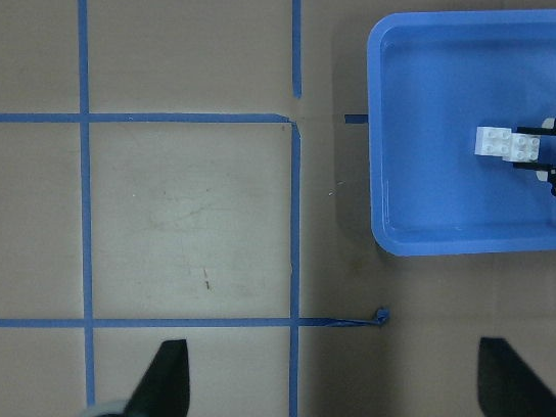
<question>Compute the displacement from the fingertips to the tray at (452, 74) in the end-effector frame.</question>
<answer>Right 0.163 m, up 0.130 m, forward 0.397 m</answer>
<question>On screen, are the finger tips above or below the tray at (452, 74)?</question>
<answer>Below</answer>
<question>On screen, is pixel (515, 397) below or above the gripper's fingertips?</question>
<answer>Below</answer>
